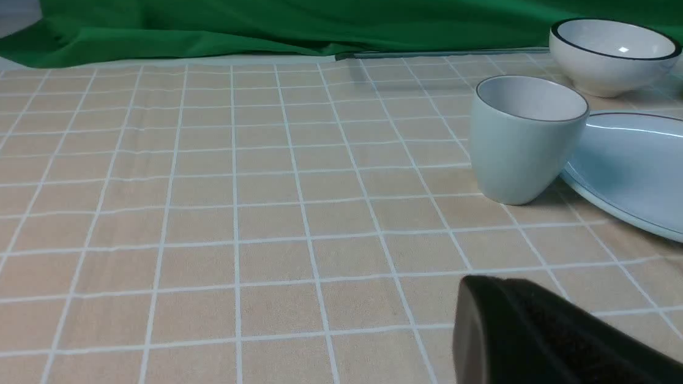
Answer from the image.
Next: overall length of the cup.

Approximately 9.3 cm

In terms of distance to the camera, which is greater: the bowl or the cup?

The bowl

